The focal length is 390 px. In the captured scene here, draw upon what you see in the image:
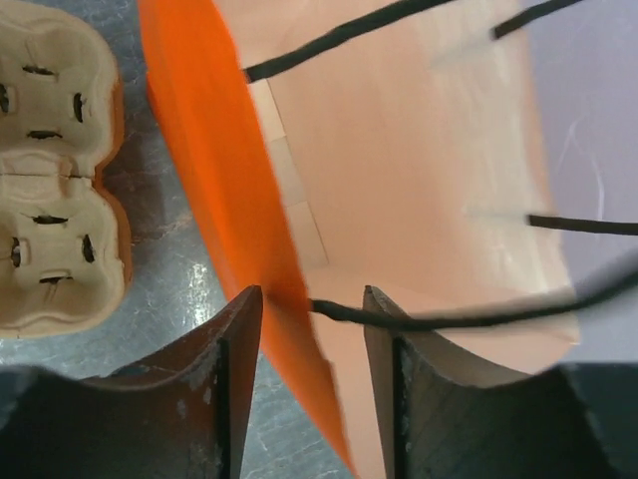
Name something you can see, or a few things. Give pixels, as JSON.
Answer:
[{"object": "orange paper bag", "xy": [219, 189]}, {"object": "black handle cord", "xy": [419, 321]}]

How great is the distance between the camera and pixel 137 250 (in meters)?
0.344

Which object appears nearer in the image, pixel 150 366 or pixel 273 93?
pixel 150 366

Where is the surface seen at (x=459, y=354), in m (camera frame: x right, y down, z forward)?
(0.030, 0.025, 0.083)

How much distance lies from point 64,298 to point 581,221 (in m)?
0.417

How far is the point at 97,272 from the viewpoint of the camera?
11.80 inches

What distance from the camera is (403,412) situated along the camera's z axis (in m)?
0.087

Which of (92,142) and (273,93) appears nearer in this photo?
(92,142)

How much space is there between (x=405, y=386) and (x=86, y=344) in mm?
337

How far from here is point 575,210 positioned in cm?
33.5

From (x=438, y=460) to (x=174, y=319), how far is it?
33.2 cm

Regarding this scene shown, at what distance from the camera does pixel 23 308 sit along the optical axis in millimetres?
267

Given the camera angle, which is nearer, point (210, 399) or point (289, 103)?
point (210, 399)

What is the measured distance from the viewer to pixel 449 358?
8.1cm

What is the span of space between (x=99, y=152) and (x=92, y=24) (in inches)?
5.14

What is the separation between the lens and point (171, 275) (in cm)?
35.7

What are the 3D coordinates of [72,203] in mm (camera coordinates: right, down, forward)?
(-173, -26, 273)

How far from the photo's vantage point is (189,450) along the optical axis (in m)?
0.067
